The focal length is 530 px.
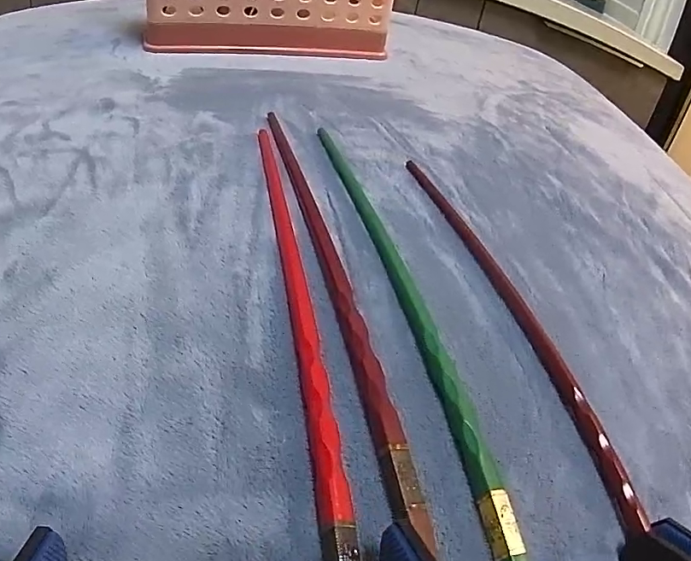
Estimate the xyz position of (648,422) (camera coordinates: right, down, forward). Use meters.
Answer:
(0.123, 0.047, 0.178)

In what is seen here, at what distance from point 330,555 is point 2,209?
18.6 cm

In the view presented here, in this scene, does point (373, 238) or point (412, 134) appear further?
point (412, 134)

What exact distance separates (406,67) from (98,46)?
0.761 feet

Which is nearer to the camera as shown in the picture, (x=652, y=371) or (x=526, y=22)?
(x=652, y=371)

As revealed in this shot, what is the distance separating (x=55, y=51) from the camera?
329 millimetres

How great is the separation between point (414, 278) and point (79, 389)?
12.6 centimetres

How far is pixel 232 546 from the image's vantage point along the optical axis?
0.372ft

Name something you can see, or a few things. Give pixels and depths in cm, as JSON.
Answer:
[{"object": "red chopstick", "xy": [304, 381], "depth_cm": 15.1}, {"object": "brown chopstick", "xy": [356, 332], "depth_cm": 16.7}]

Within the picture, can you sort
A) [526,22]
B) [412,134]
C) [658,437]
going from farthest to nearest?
[526,22] → [412,134] → [658,437]

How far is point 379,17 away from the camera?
37.4 cm

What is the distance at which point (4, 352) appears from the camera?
0.449 ft

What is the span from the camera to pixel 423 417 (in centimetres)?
15.4

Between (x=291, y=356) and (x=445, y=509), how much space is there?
0.065m

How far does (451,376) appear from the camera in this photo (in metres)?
0.164

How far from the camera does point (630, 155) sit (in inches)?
15.47

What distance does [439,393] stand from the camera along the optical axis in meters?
0.162

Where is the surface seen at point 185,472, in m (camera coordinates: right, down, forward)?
(-0.041, 0.049, 0.124)
